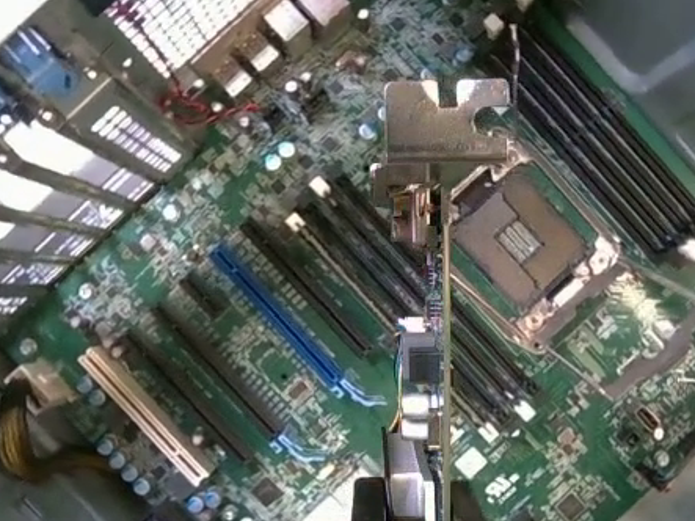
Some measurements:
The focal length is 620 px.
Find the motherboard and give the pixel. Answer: (x=606, y=443)
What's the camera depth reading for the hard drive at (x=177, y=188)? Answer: Hard drive not found.
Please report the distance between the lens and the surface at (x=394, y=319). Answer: 0.310 m.
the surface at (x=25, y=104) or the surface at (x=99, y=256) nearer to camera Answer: The surface at (x=25, y=104).
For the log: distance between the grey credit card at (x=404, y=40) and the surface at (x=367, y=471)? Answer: Not visible.
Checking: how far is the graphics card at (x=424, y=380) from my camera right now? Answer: 0.144 m.
